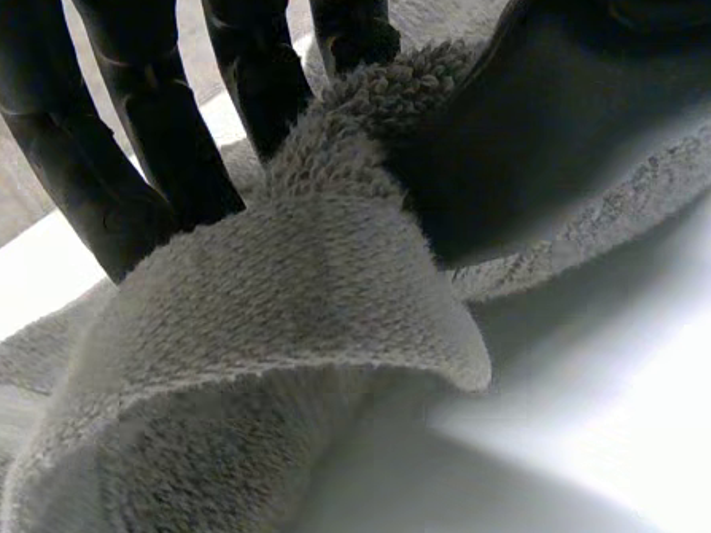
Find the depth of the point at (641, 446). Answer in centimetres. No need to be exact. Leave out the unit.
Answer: 15
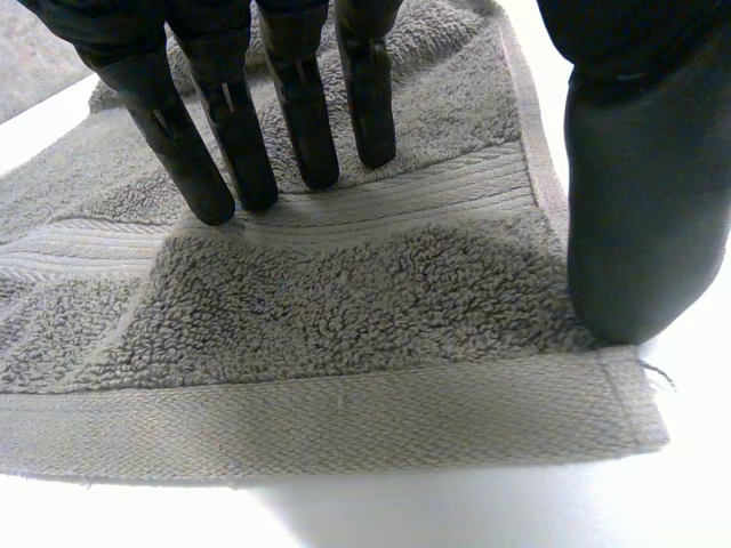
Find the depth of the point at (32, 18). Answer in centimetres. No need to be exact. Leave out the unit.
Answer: 63
